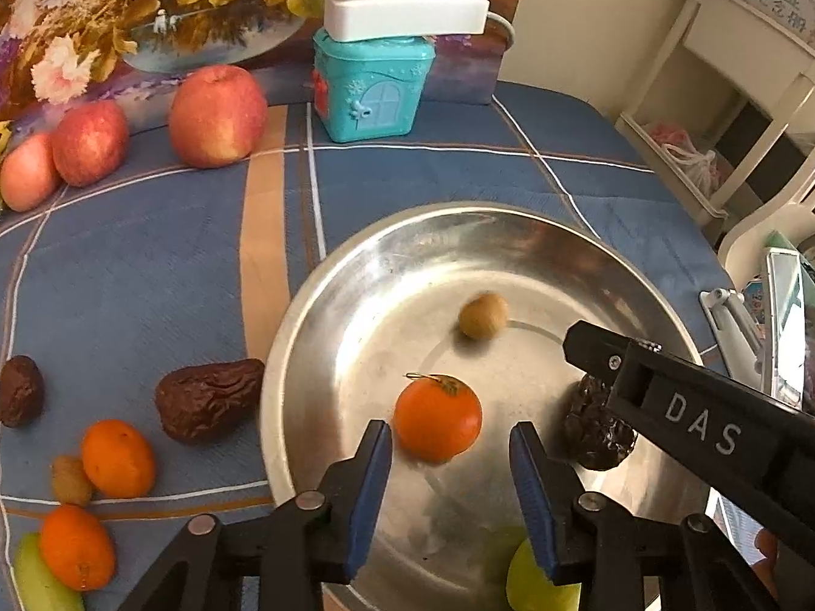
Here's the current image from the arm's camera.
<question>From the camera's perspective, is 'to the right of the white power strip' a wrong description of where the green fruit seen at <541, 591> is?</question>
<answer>no</answer>
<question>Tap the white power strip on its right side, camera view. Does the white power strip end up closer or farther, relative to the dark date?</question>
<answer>farther</answer>
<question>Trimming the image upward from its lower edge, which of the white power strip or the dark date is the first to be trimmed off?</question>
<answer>the dark date</answer>
